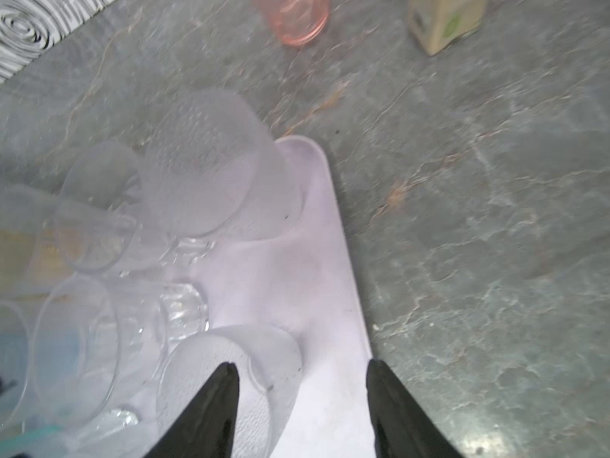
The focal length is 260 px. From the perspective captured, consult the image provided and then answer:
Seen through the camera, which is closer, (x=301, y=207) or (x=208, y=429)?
(x=208, y=429)

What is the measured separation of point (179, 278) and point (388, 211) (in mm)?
201

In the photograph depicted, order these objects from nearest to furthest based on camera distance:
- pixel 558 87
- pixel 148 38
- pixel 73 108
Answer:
1. pixel 558 87
2. pixel 148 38
3. pixel 73 108

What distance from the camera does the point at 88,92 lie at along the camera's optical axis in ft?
1.13

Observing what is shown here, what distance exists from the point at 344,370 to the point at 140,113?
34.2cm

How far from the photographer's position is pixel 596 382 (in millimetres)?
150

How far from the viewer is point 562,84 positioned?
175 mm

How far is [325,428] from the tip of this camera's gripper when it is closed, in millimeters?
129

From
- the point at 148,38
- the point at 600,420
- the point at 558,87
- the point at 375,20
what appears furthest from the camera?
the point at 148,38

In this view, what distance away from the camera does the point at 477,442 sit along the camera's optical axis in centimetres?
16.2

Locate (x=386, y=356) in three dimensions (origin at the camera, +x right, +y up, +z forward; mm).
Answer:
(58, -85, 185)

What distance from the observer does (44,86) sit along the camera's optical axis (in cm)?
38.0

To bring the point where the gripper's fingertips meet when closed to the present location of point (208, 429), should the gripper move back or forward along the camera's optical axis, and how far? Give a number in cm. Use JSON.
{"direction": "back", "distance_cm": 2.8}

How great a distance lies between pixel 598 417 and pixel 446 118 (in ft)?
0.63

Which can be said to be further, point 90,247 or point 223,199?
point 90,247

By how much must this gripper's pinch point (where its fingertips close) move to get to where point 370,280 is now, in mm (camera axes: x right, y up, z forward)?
(52, 13, 100)

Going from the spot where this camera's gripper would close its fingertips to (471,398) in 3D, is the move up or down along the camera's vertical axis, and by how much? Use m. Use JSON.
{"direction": "down", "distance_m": 0.052}

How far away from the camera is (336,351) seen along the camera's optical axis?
19.3 centimetres

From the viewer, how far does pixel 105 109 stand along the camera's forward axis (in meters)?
0.33

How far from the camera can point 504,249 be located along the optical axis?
6.77 inches

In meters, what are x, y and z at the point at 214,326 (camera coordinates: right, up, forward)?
(-0.081, -0.081, 0.229)

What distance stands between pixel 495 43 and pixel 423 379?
0.763 ft

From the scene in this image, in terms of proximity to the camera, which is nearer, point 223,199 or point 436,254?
point 223,199

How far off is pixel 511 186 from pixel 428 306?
0.09 m

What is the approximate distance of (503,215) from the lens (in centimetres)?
17.5

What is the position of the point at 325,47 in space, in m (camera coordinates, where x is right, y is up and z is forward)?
(0.018, 0.157, 0.236)

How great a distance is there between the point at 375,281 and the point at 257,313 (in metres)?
0.10
